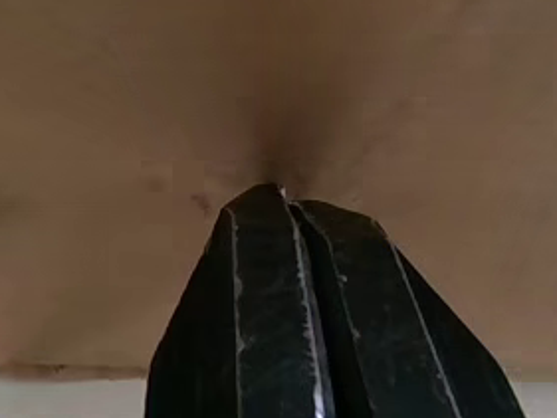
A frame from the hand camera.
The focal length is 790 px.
Input: what is distance of the spot at [153, 393] to the camera
Answer in inches. Format: JSON
Output: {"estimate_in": 2.6}
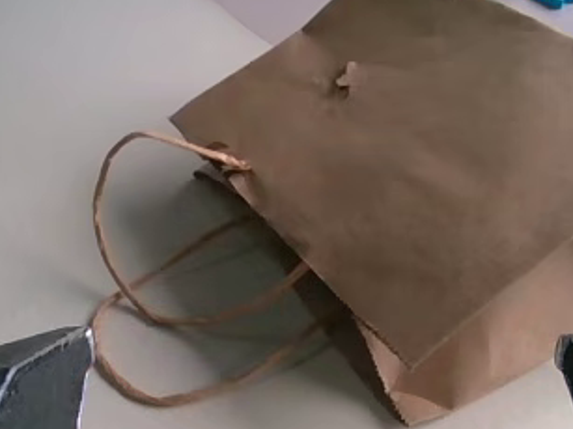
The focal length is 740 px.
Input: what is distance of the spot at [482, 38] to the camera
Answer in inches. Format: JSON
Output: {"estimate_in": 13.1}
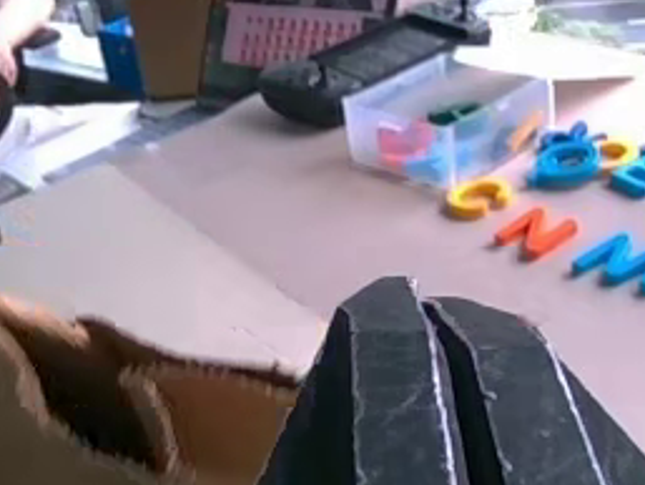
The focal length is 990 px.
Input: what is distance of the spot at [232, 297] to the camera
Answer in inches. Format: JSON
Output: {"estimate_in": 23.4}
